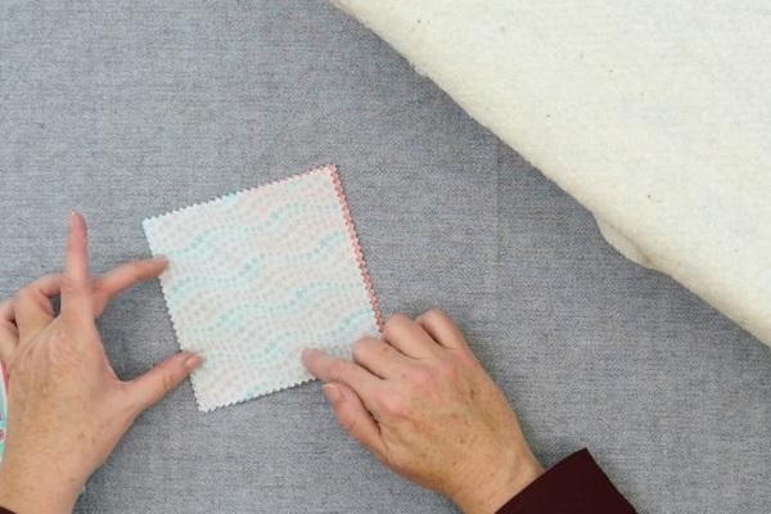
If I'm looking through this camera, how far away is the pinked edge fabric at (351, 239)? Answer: ~837 millimeters
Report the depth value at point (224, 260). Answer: ~833 millimeters
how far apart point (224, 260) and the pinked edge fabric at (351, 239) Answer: ~84 millimeters
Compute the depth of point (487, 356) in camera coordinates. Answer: ~839 millimeters
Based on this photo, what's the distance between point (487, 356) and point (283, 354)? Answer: ~133 millimeters
